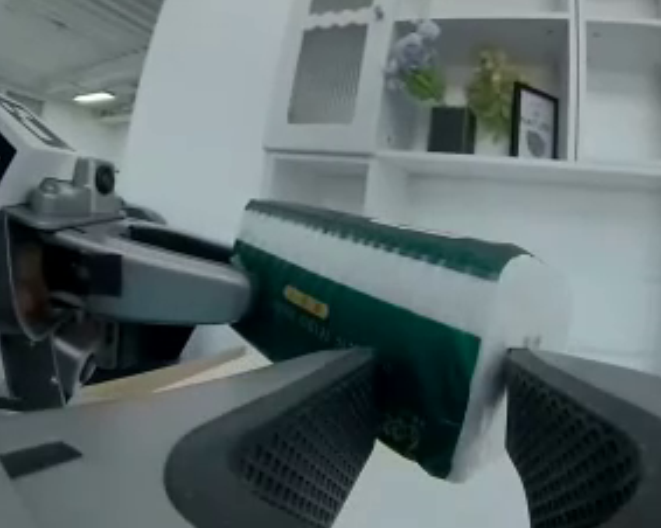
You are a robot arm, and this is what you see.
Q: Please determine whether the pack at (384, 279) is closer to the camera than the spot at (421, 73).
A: yes
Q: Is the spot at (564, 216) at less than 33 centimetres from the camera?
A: no
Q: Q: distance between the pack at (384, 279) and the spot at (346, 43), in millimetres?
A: 780
